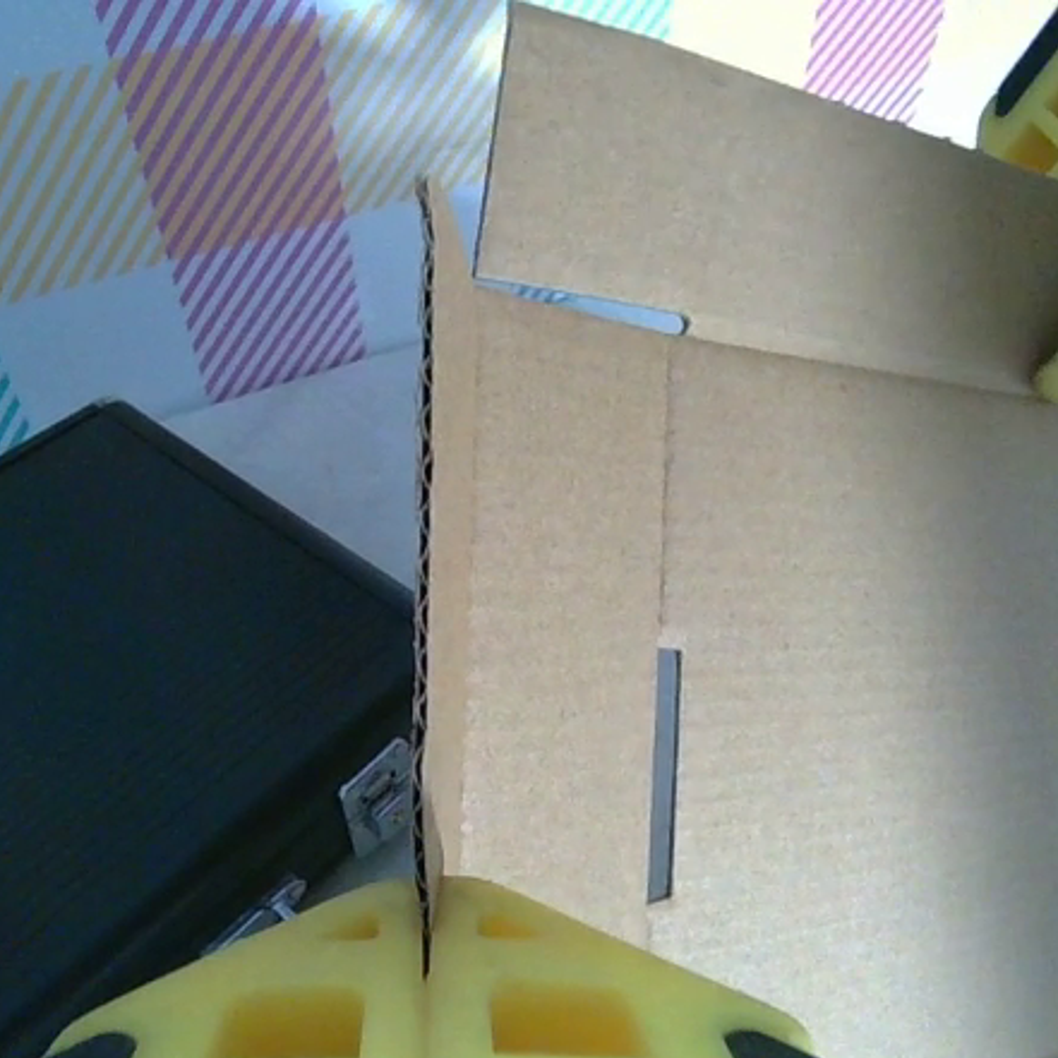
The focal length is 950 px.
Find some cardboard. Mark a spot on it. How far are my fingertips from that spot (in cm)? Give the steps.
Where the fingertips would meet: at (428, 935), depth ≈ 9.3 cm
Cardboard: at (917, 574), depth ≈ 17.1 cm
Forward = object depth - fingertip depth = 17.1 - 9.3 = 7.8 cm
Right of the fingertips ≈ 9.0 cm
Down from the fingertips ≈ -3.6 cm
Straight-line distance = sqrt(forward^2 + right^2 + down^2) = sqrt(7.8^2 + 9.0^2 + (-3.6)^2) = 12.4 cm
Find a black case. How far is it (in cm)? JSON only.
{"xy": [5, 754], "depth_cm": 26.7}
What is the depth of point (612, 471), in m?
0.146
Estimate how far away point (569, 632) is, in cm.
14.2
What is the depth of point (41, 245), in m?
0.412
